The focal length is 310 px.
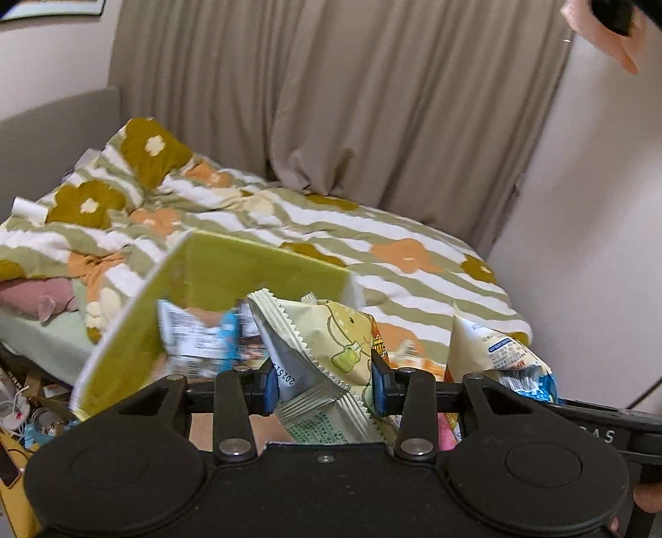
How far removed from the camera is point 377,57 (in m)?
1.016

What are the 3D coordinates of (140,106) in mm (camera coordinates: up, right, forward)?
(915, -947, 1151)

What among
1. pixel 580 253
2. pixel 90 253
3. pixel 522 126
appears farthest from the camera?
pixel 522 126

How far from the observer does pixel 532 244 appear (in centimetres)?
119.1

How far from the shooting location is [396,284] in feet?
3.223

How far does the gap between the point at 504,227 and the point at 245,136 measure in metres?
1.400

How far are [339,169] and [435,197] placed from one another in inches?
19.93

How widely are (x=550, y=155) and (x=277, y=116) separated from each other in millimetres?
1280

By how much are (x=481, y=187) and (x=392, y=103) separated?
62.7 cm

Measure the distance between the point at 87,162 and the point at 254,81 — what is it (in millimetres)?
813

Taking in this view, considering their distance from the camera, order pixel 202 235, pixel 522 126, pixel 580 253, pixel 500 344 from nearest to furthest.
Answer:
pixel 500 344 → pixel 202 235 → pixel 580 253 → pixel 522 126

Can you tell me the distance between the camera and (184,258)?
401mm

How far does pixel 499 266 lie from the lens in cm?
142.9

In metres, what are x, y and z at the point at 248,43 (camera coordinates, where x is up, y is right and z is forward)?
(1.075, -0.347, 1.014)

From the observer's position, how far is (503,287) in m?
1.365

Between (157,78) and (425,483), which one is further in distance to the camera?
(157,78)

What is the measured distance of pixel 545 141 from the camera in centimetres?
111.1

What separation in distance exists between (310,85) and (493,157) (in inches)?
37.28

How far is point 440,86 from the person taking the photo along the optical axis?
1126 millimetres

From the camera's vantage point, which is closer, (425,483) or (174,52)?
(425,483)

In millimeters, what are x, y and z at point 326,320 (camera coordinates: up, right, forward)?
(-15, 0, 133)

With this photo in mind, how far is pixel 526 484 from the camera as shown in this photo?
40mm
